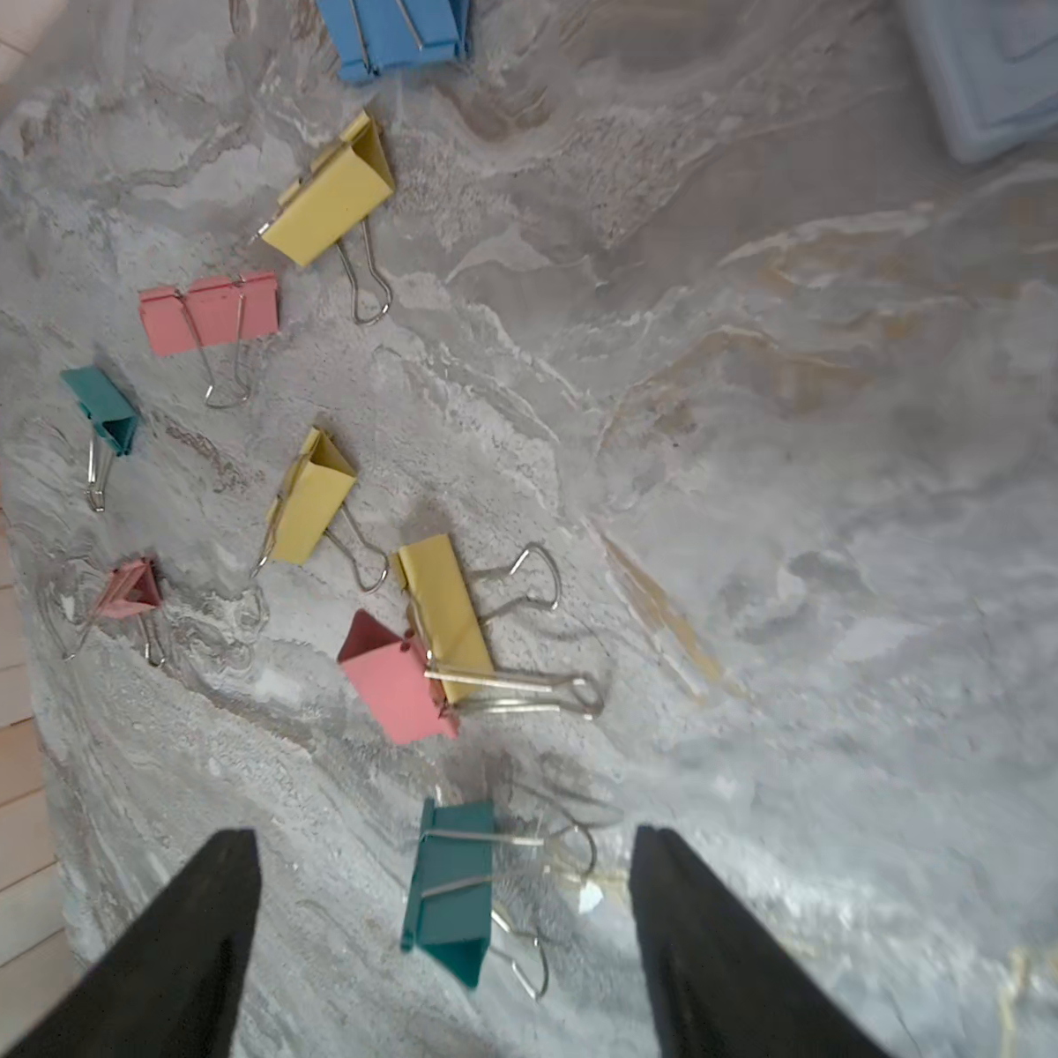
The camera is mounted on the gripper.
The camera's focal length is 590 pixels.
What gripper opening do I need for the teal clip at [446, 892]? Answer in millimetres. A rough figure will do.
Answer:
25 mm.
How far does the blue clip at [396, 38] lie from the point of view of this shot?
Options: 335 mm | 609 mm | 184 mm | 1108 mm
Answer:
184 mm
